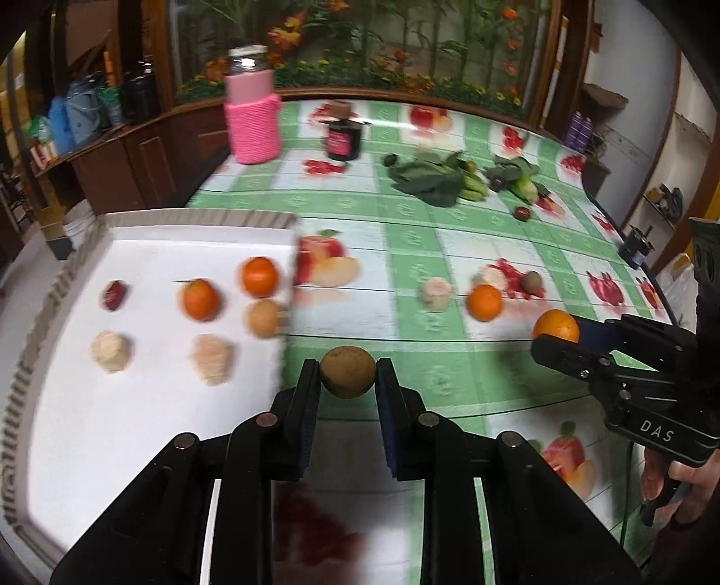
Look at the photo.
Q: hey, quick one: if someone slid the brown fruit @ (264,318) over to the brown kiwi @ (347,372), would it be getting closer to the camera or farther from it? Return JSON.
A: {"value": "closer"}
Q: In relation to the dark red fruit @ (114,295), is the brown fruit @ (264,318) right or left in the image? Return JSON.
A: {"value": "right"}
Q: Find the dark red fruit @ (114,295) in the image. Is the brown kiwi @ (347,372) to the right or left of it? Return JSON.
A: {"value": "right"}
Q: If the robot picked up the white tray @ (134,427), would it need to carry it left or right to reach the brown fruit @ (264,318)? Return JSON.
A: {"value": "right"}
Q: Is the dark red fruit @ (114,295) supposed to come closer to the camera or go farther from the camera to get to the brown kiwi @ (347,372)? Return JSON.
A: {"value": "closer"}
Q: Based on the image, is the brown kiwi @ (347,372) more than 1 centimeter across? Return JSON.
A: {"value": true}
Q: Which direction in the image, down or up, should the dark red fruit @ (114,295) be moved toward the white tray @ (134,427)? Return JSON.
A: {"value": "down"}
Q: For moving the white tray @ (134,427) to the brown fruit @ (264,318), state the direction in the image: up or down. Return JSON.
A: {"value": "up"}
